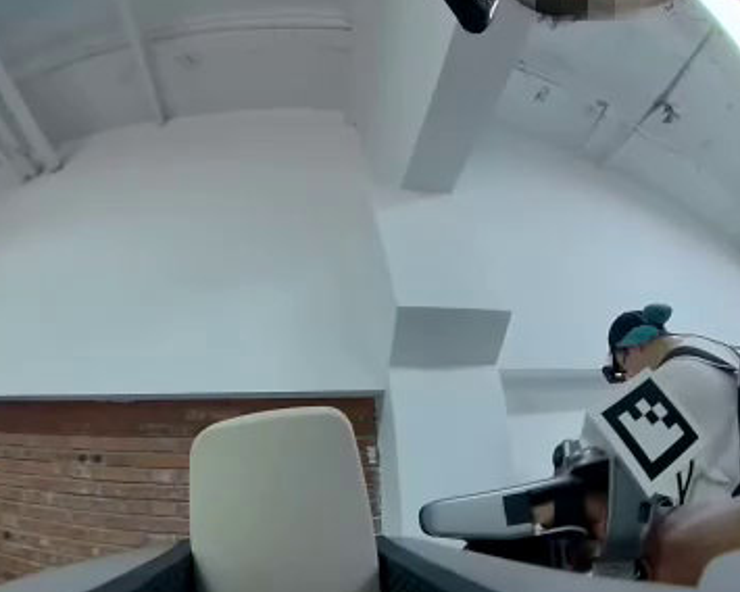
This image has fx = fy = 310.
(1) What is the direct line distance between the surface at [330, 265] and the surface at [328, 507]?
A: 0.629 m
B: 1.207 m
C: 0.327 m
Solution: B
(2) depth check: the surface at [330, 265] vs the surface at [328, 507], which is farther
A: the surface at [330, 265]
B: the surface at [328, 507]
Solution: A
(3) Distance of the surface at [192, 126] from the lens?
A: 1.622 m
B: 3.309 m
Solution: A
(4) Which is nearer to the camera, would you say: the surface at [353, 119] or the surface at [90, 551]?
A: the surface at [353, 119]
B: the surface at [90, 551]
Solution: B
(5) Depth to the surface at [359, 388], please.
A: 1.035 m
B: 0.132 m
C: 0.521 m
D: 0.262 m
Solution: A
